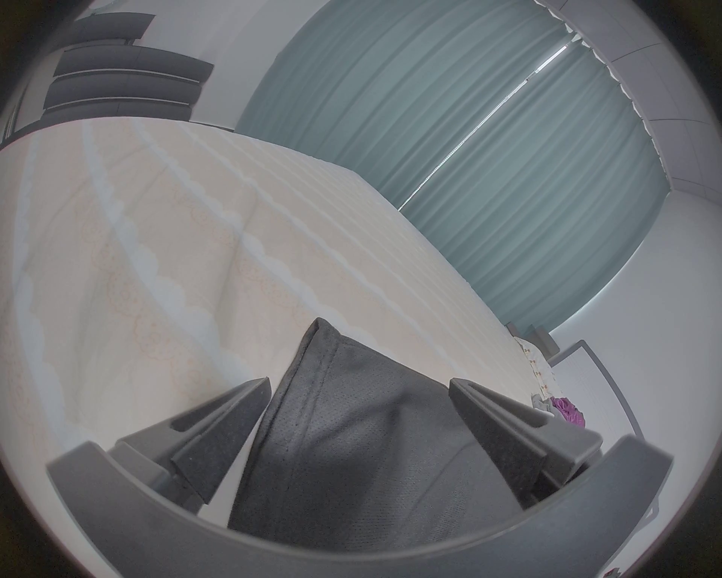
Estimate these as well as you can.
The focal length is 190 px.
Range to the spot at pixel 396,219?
about 73 cm
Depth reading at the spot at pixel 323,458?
about 7 cm
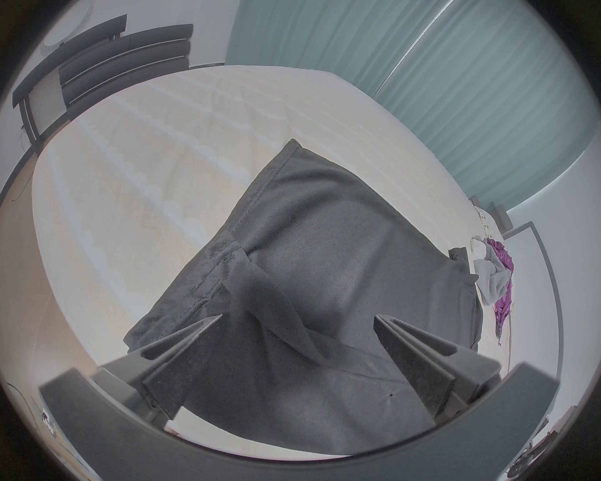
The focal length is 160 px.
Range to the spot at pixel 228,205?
about 15 cm
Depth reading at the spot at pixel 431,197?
about 40 cm
